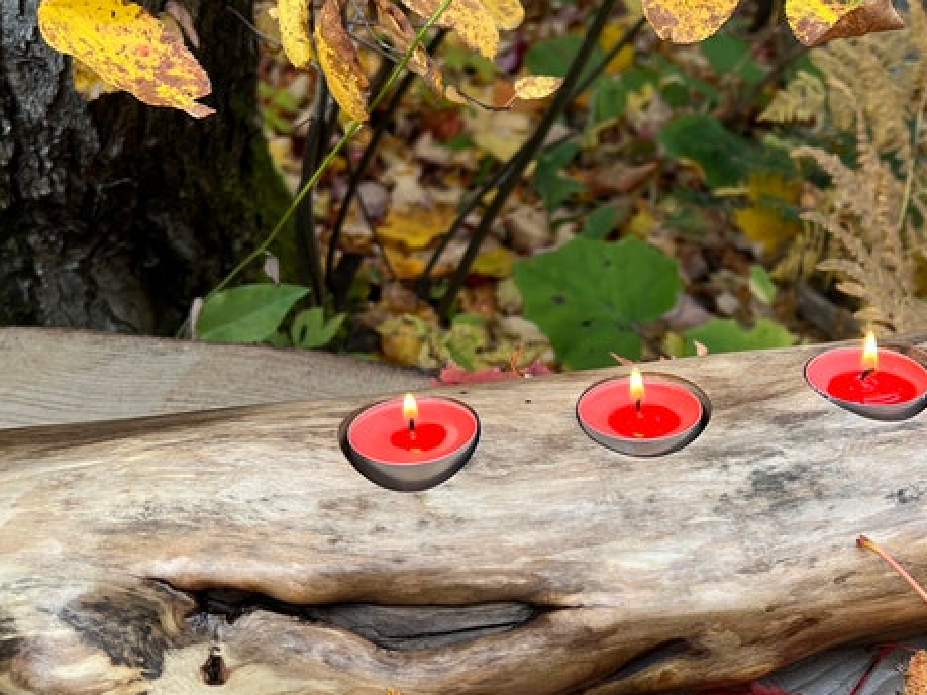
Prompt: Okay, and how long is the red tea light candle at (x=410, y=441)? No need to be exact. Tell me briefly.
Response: Best guess, 4 centimetres.

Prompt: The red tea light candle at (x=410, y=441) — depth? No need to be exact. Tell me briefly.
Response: It's about 52 centimetres away.

